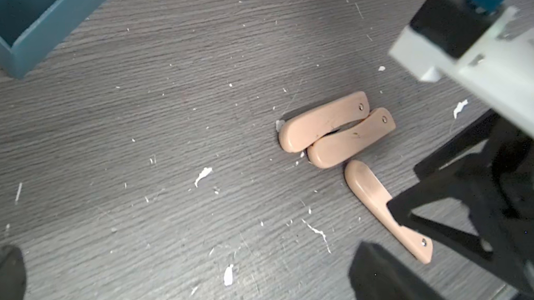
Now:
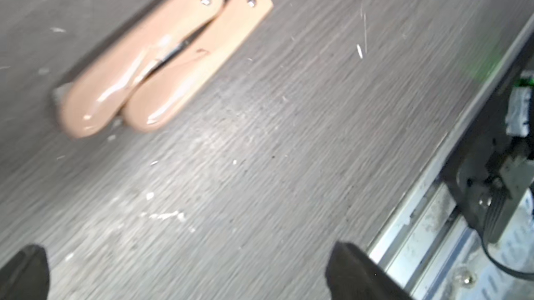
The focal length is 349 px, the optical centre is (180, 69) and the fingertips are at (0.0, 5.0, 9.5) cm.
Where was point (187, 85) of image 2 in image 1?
[345, 150]
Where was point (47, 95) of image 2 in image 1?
[273, 122]
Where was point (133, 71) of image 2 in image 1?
[319, 128]
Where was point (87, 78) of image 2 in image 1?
[298, 120]
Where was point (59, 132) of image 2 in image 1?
[275, 144]
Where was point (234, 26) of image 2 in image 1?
[373, 129]
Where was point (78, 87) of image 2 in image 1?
[293, 122]
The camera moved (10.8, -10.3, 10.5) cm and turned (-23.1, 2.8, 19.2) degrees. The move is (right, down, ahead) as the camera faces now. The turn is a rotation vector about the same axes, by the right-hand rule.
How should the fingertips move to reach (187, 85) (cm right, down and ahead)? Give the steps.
In image 1: (345, 150)
Lens distortion: small
Without the rotation = (345, 150) rotated by (23.1, -2.8, -19.2) degrees = (321, -47)
Shift in x = 321 − 187 = 134 px
Pixels from centre = 321 − 180 = 141 px
Depth = (focal length × move right − pixels from centre × move ahead) / shift = (349 × 10.8 − 141 × 10.5) / 134 = (3769.2 − 1480.5) / 134 = 2288.7 / 134 = 17.1 cm
Right of the camera = (x − centre x) × depth / focal length = (187 − 180) × 17.1 / 349 = 0.3 cm
Down from the camera = (y − centre y) × depth / focal length = (85 − 69) × 17.1 / 349 = 0.8 cm
Offset = (right, down, depth) − fingertips = (0.3, 0.8, 17.1) − (0.0, 5.0, 9.5) = (0.3, -4.2, 7.6) cm
Between the fingers? no
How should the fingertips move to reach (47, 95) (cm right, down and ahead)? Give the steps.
In image 1: (273, 122)
Lens distortion: small
Without the rotation = (273, 122) rotated by (23.1, -2.8, -19.2) degrees = (247, -50)
Shift in x = 247 − 47 = 200 px
Pixels from centre = 247 − 180 = 67 px
Depth = (focal length × move right − pixels from centre × move ahead) / shift = (349 × 10.8 − 67 × 10.5) / 200 = (3769.2 − 703.5) / 200 = 3065.7 / 200 = 15.3 cm
Right of the camera = (x − centre x) × depth / focal length = (47 − 180) × 15.3 / 349 = -5.8 cm
Down from the camera = (y − centre y) × depth / focal length = (95 − 69) × 15.3 / 349 = 1.1 cm
Offset = (right, down, depth) − fingertips = (-5.8, 1.1, 15.3) − (0.0, 5.0, 9.5) = (-5.8, -3.9, 5.8) cm
Between the fingers? no
